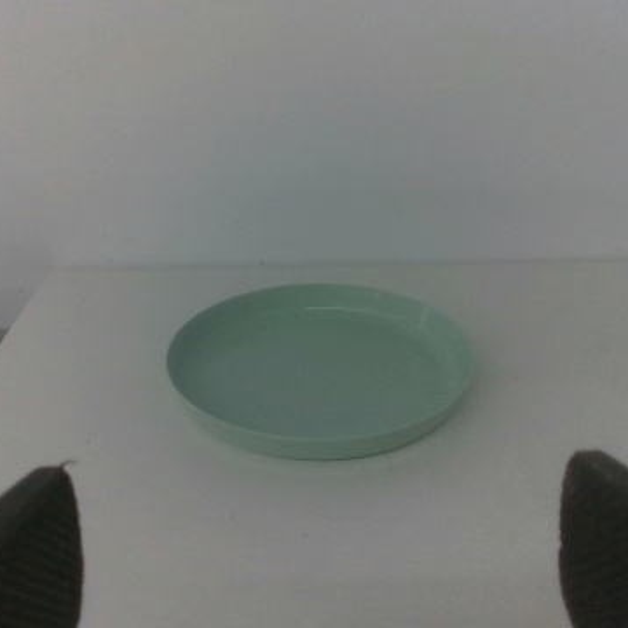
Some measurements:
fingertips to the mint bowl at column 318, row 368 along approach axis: 34 centimetres.
